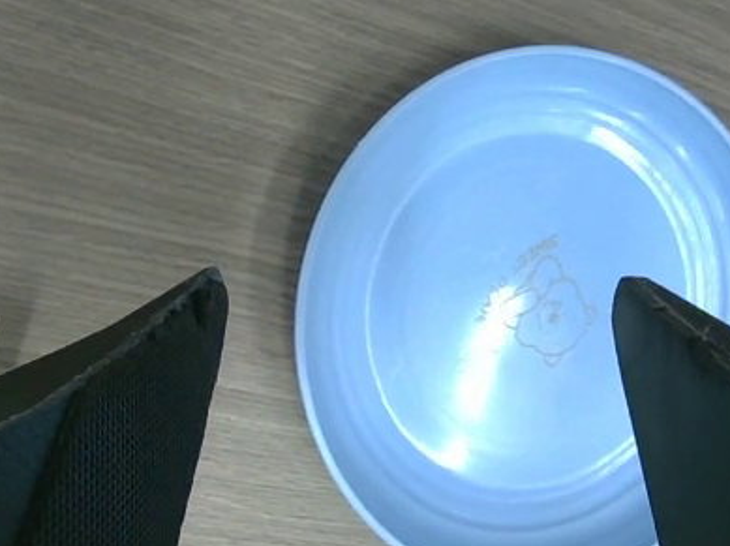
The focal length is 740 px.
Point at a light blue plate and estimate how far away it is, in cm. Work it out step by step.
Location: (543, 175)
Endpoints: (386, 540), (671, 80)
Size in the image = √((671 − 386)² + (540 − 80)²) = 541 px
Real size ≈ 19.4 cm
Distance = focal length × real size ÷ size in the image = 740 × 19.4 ÷ 541 = 26.5 cm
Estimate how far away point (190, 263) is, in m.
0.250
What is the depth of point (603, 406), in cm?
29.8
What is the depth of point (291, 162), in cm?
26.0
